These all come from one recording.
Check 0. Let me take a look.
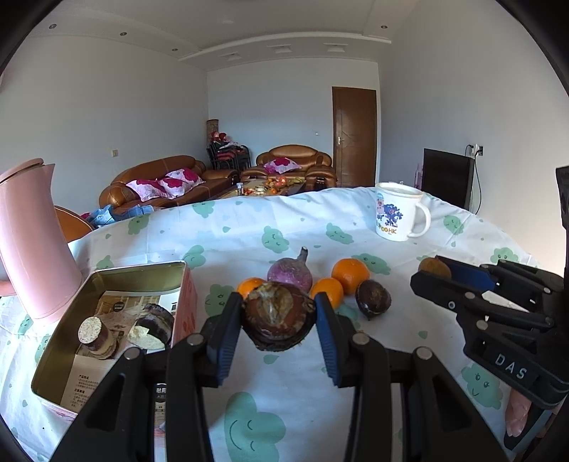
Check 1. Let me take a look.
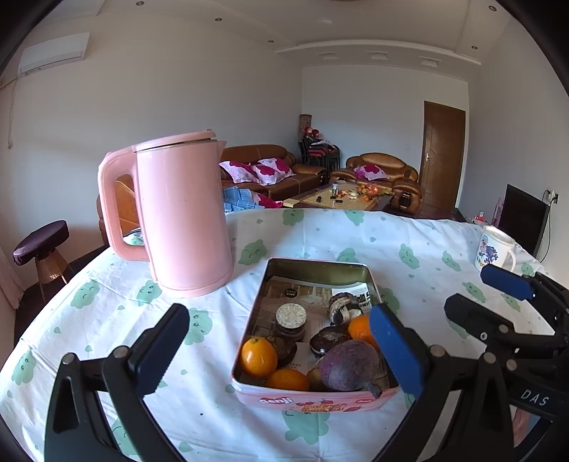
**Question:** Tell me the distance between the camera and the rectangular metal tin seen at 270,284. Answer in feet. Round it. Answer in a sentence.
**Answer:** Its depth is about 1 ft.

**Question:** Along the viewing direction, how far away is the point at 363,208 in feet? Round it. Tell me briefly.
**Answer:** Approximately 6 ft.

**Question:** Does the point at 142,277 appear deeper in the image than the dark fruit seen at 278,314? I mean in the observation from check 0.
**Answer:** Yes

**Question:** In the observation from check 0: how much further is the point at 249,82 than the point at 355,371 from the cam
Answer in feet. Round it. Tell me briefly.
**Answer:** Around 11 ft, I think.

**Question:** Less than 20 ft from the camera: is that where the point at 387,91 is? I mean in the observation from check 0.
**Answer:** Yes

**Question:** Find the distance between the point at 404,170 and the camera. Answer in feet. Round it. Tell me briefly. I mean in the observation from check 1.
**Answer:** 10 ft or so.

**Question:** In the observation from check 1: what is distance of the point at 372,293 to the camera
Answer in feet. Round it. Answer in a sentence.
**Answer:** It's roughly 1 ft from the lens.

